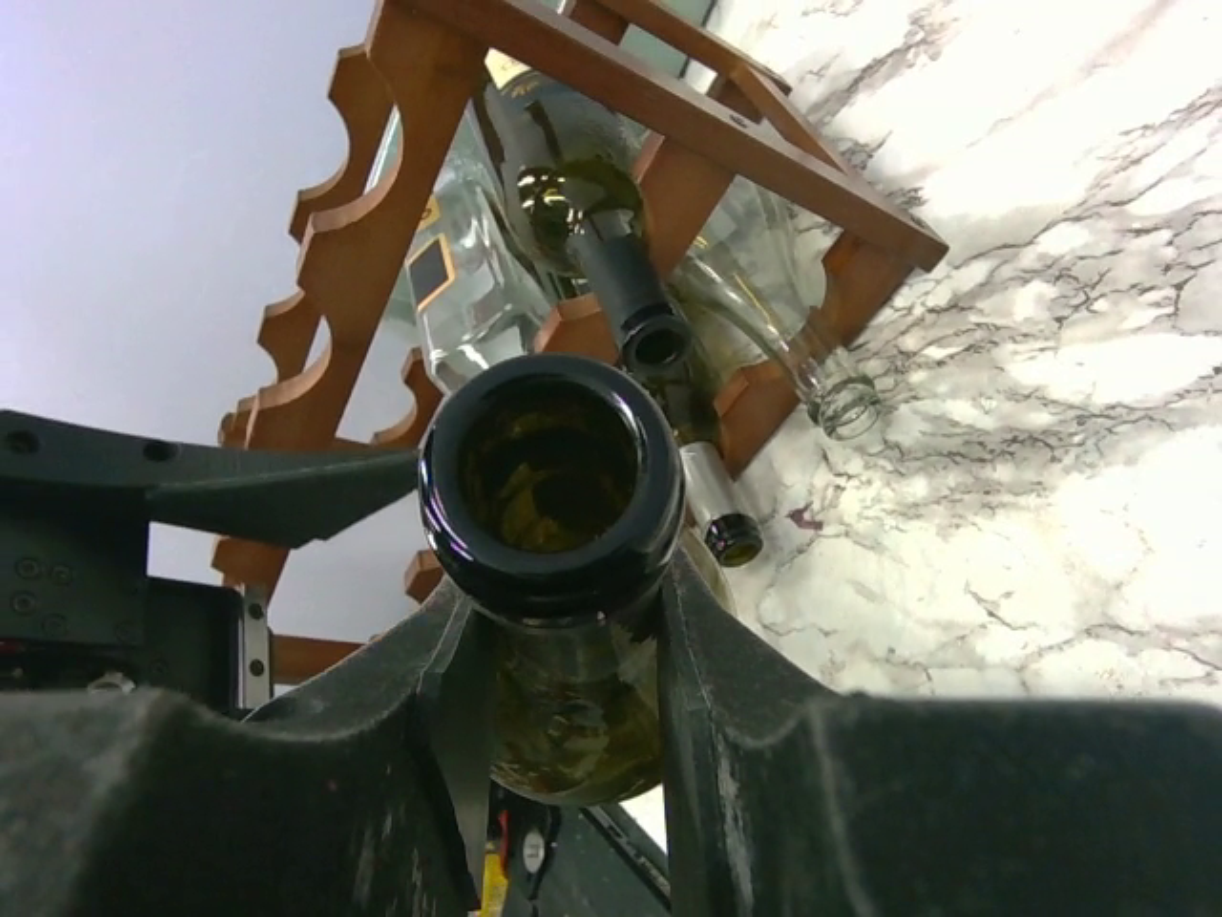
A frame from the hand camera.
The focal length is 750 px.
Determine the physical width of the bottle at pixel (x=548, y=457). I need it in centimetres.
2.8
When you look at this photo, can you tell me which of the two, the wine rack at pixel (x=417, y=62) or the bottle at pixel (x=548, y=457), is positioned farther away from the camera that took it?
wine rack
